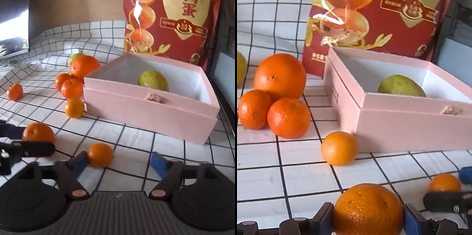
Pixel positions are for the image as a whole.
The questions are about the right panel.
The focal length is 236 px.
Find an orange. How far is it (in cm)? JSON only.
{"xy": [368, 218], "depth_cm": 12.1}
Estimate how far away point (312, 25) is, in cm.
37.2
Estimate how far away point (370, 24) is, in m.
0.361
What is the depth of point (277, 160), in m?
0.212
